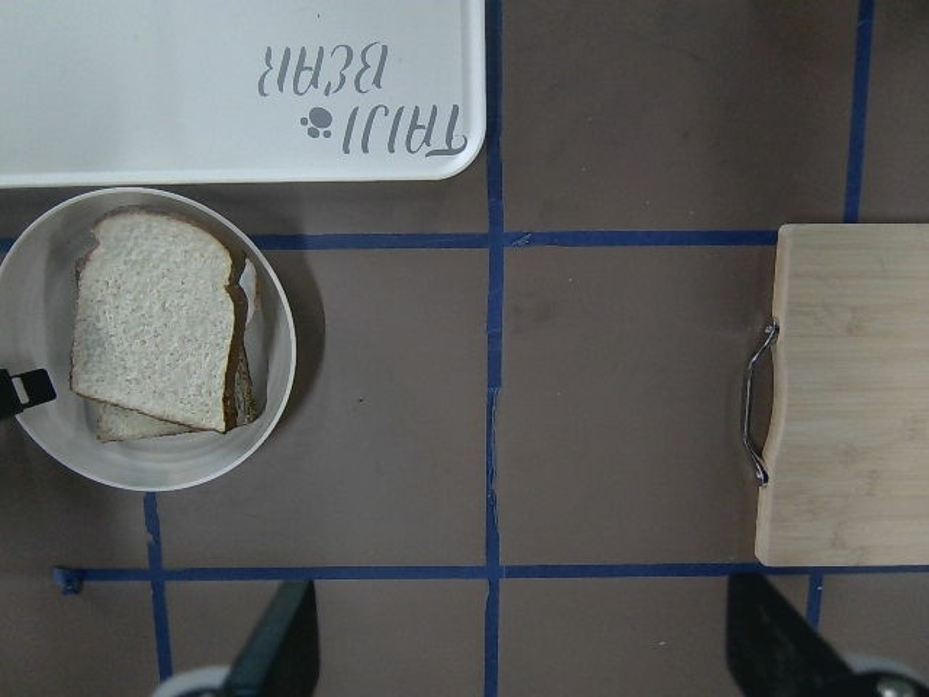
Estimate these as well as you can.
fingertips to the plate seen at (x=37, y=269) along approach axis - 29 centimetres.
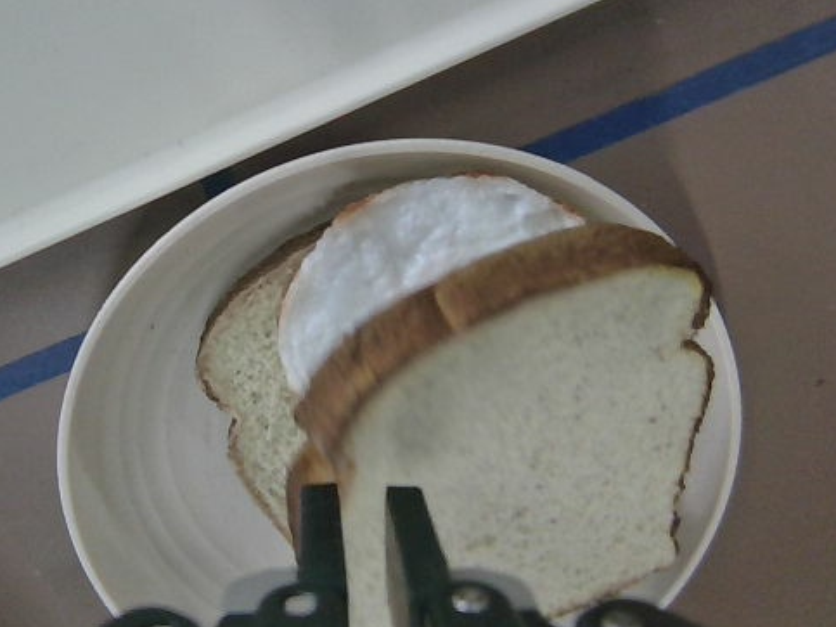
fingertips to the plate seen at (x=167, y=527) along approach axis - 9 centimetres.
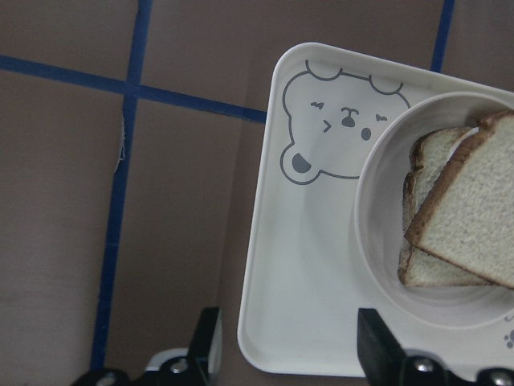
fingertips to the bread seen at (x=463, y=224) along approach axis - 12 centimetres.
